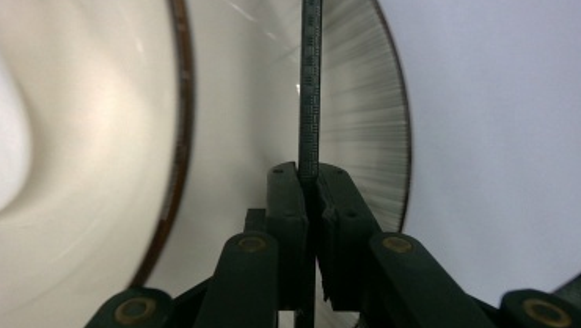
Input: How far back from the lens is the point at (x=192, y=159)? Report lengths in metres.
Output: About 0.115 metres.
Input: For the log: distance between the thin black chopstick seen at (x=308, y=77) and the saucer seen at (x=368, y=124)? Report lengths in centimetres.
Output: About 3.2 centimetres.
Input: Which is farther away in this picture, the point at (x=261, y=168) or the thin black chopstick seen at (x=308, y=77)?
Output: The point at (x=261, y=168).
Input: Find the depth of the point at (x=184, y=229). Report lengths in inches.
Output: About 4.6 inches.
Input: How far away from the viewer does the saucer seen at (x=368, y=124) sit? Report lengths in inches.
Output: About 4.3 inches.
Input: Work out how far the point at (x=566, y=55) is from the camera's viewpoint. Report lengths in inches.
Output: About 5.9 inches.
